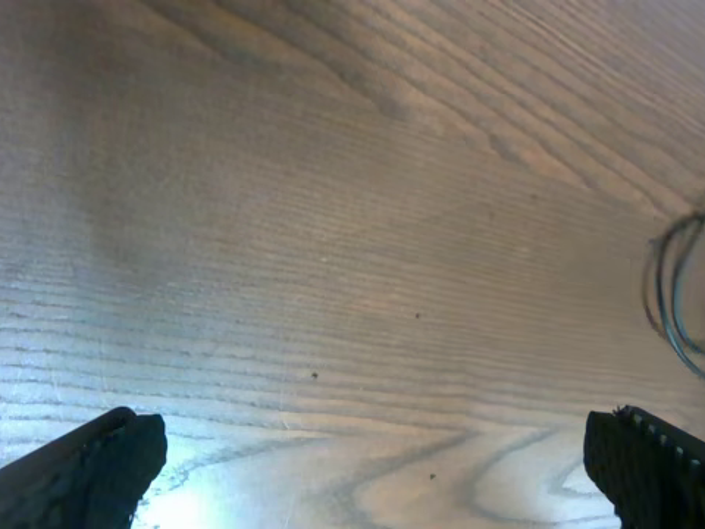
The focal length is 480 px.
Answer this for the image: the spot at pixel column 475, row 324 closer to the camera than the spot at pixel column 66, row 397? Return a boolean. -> False
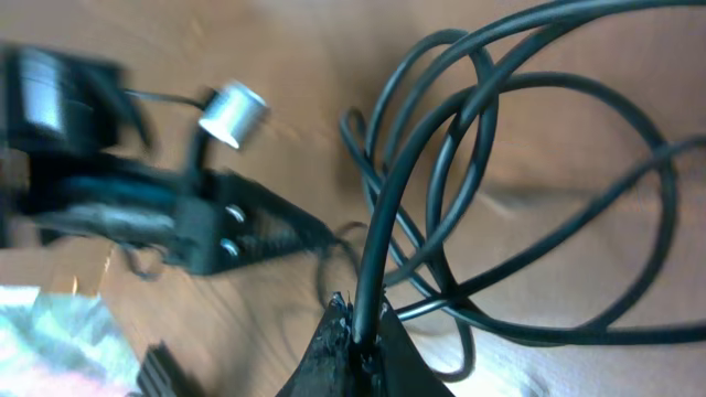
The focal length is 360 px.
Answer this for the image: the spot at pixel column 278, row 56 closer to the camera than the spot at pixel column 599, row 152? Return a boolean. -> False
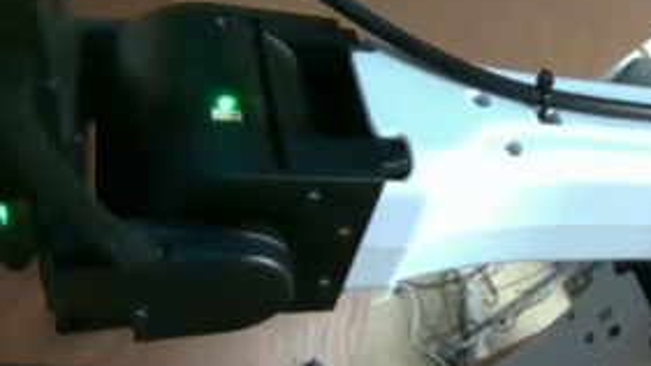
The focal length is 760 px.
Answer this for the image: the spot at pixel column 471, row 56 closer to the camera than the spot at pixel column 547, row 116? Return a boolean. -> False
